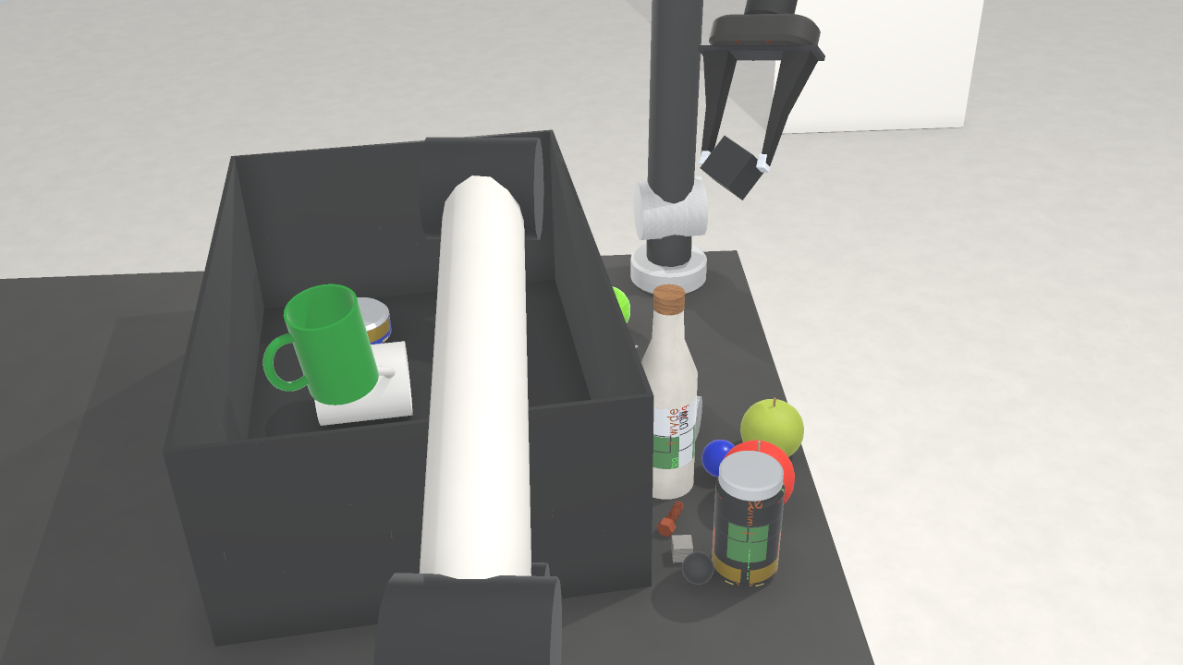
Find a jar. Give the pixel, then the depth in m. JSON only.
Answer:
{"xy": [748, 518], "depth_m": 1.034}

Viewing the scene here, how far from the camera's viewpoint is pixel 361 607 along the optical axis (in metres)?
1.04

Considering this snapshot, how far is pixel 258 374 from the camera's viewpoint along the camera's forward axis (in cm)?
139.9

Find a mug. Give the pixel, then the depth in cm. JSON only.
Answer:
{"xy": [327, 349], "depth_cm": 114.1}

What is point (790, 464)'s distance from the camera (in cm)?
115.5

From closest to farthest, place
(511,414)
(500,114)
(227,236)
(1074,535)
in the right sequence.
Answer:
(511,414) < (227,236) < (1074,535) < (500,114)

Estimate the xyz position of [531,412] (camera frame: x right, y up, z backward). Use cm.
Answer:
(-5.0, -6.6, -95.9)

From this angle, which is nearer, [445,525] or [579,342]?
[445,525]

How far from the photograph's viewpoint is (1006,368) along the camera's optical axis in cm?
257.1

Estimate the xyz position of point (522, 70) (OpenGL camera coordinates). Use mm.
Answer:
(-256, 973, -4285)

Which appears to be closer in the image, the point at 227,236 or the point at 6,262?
the point at 227,236

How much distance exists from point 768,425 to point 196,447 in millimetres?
578

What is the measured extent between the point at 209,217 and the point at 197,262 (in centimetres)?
27.3

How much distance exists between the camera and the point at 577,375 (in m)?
1.39

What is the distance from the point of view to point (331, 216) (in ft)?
4.85

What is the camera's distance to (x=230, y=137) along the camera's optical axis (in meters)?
3.79

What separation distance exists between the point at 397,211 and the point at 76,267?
1.91 metres

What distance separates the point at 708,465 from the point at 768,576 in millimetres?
161

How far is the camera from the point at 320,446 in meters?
0.94
